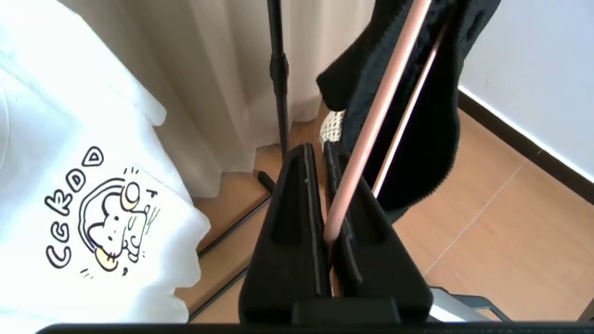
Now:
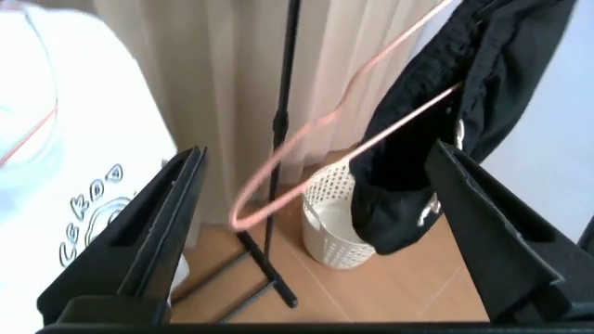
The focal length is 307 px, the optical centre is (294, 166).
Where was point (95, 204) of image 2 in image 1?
[80, 194]
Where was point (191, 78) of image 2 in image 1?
[169, 22]
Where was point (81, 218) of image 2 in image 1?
[66, 213]
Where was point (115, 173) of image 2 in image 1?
[93, 158]
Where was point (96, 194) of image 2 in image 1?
[78, 184]
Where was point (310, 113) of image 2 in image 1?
[321, 40]
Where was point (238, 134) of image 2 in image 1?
[241, 78]
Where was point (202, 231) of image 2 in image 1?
[224, 179]
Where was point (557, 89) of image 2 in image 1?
out of view
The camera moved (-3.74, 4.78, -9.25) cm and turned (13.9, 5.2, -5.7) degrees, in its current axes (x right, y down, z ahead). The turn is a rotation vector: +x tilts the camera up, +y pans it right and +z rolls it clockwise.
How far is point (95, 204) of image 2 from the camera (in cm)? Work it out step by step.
Same point in image 1: (80, 194)
Lens distortion: small
With the camera's turn undone = (80, 194) rotated by (-13.9, -5.2, 5.7) degrees = (18, 251)
Disparity in x = 18 - 95 = -77 px
Pixels from centre = 18 - 294 = -276 px
Depth = (focal length · move right - pixels from centre · move ahead) / disparity = (307 · (-3.74) - (-276) · (-9.25)) / (-77) = (-1148.18 - 2553) / (-77) = -3701.18 / (-77) = 48.1 cm
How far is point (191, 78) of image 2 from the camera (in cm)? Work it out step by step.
Same point in image 1: (169, 22)
Lens distortion: small
With the camera's turn undone = (169, 22) rotated by (-13.9, -5.2, 5.7) degrees = (158, 89)
Disparity in x = 158 - 191 = -33 px
Pixels from centre = 158 - 294 = -136 px
Depth = (focal length · move right - pixels from centre · move ahead) / disparity = (307 · (-3.74) - (-136) · (-9.25)) / (-33) = (-1148.18 - 1258) / (-33) = -2406.18 / (-33) = 72.9 cm
